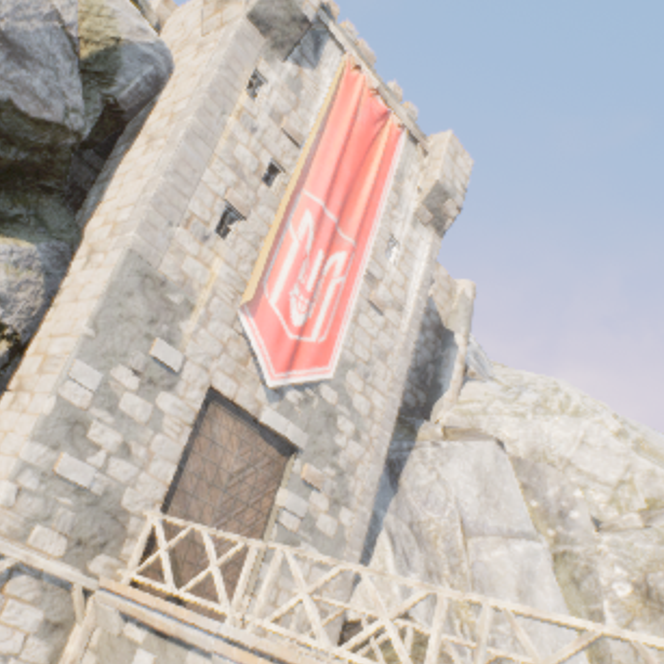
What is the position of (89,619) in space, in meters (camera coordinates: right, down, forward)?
(-4.01, 4.67, 11.36)

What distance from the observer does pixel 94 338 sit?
11.8 m

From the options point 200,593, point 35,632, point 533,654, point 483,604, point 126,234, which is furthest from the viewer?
point 200,593

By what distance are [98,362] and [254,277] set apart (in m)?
4.02

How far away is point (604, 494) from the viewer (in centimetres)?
2582

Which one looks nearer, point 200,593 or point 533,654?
point 533,654

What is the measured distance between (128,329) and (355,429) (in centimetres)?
700

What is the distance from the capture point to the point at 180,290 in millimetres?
13318

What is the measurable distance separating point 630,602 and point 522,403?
6826mm

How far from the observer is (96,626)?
1144 cm

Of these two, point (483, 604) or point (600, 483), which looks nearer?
point (483, 604)

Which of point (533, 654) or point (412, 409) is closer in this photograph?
point (533, 654)

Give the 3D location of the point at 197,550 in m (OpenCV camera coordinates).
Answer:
(-2.68, 4.20, 13.69)

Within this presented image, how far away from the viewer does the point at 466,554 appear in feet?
67.9

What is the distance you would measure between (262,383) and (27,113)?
23.9 feet

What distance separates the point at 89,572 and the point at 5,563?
166 cm

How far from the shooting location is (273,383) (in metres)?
14.9

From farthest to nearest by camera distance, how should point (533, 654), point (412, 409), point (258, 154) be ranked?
point (412, 409) → point (258, 154) → point (533, 654)

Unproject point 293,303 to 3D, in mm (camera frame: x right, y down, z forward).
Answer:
(-933, -679, 15488)

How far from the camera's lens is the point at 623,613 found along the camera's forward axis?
22.6 meters

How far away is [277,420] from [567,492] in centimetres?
1404

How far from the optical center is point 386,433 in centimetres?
1826

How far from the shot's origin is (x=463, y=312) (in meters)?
27.1
